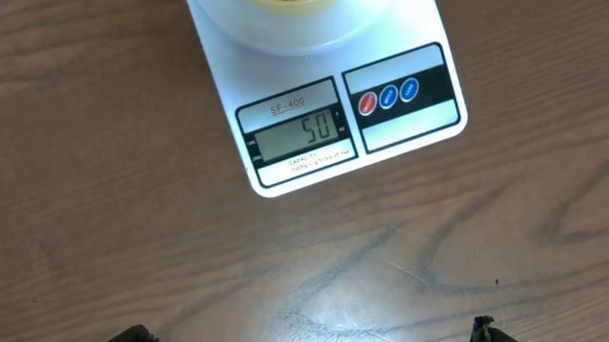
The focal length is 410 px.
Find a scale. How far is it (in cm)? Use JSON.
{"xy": [332, 109], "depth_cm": 26.9}
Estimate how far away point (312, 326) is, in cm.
29.2
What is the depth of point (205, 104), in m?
0.287
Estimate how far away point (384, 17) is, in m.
0.265
